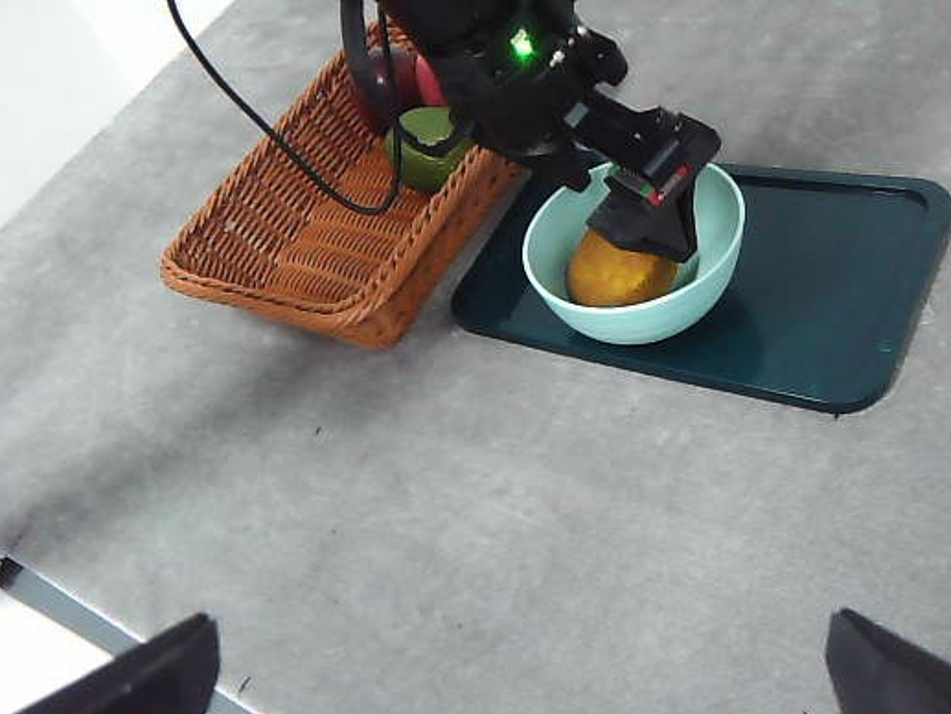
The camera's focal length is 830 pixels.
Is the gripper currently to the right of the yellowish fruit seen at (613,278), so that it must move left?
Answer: nope
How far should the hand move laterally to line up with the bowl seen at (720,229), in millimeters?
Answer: 108mm right
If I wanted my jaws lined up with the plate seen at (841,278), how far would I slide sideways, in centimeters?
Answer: 17.5cm right
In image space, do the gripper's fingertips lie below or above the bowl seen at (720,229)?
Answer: below
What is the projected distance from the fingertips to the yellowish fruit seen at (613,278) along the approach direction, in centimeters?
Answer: roughly 34.6cm
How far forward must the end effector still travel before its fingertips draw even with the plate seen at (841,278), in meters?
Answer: roughly 0.353m
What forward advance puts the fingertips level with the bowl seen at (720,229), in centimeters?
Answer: roughly 35.9cm
